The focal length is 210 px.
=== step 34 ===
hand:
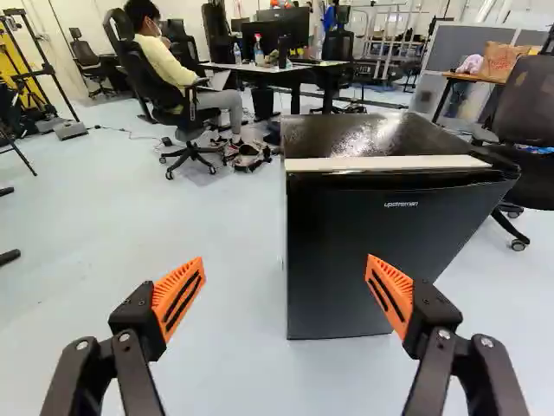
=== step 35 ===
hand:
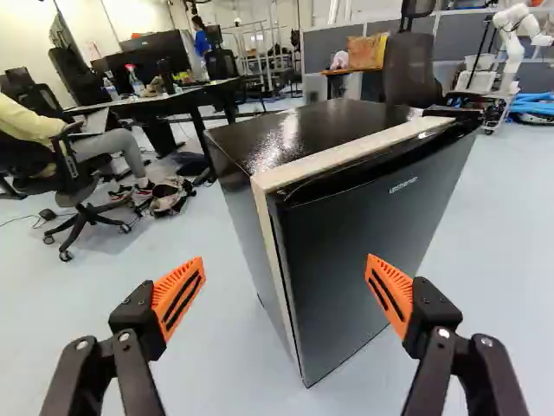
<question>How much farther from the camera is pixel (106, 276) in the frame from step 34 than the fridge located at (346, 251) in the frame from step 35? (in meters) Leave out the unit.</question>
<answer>0.78</answer>
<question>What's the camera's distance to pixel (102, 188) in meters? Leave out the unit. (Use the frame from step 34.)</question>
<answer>1.84</answer>
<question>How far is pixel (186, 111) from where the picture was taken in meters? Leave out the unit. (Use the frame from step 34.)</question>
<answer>1.62</answer>
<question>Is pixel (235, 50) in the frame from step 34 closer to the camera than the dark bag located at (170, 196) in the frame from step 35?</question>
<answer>no</answer>
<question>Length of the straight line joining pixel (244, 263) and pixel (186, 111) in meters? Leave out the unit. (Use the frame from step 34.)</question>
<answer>1.29</answer>
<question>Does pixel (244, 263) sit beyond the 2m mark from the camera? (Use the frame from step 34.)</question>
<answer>no</answer>
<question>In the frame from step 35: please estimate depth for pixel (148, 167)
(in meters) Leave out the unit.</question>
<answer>2.66</answer>
